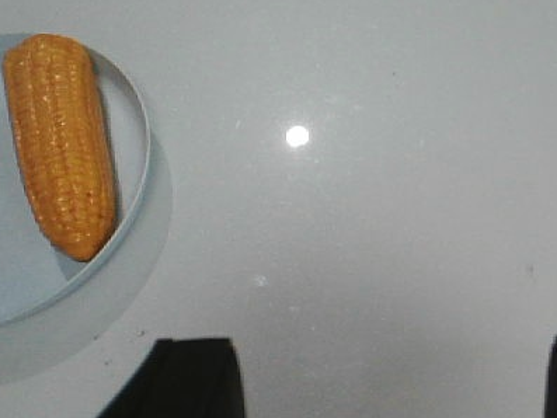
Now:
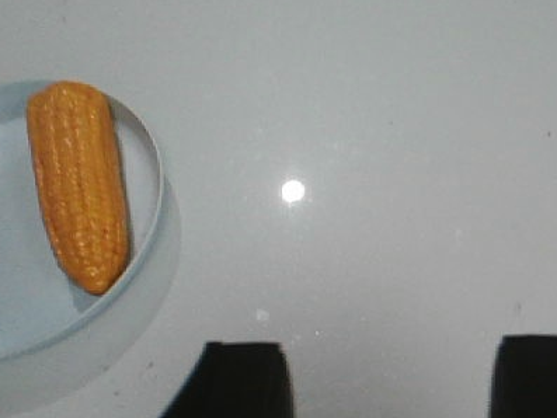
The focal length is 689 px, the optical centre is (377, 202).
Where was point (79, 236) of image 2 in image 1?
[61, 201]
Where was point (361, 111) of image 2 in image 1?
[361, 62]
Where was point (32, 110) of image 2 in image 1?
[8, 66]
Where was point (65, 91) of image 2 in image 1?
[42, 46]
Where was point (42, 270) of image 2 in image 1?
[27, 235]
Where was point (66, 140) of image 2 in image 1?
[45, 98]
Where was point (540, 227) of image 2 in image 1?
[553, 184]
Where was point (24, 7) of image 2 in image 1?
out of view
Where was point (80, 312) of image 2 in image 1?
[67, 279]
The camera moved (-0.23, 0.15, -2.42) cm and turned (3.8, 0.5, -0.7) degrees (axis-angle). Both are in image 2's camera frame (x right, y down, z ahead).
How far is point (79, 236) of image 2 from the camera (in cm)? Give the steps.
In image 1: (61, 201)
Lens distortion: small
Corrected for the turn = (61, 201) rotated by (-3.8, -0.5, 0.7) degrees = (53, 243)
Shift in x = 53 - 79 = -26 px
Pixels from centre = 53 - 377 = -324 px
Depth = (focal length * move right - pixels from centre * move ahead) / shift = (689 * (-0.23) - (-324) * (-2.42)) / (-26) = (-158.47 - 784.08) / (-26) = -942.55 / (-26) = 36.3 cm
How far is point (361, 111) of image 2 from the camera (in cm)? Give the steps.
In image 1: (361, 62)
Lens distortion: small
Corrected for the turn = (361, 62) rotated by (-3.8, -0.5, 0.7) degrees = (357, 109)
Shift in x = 357 - 361 = -4 px, too small to triangulate
Depth: about 45.0 cm
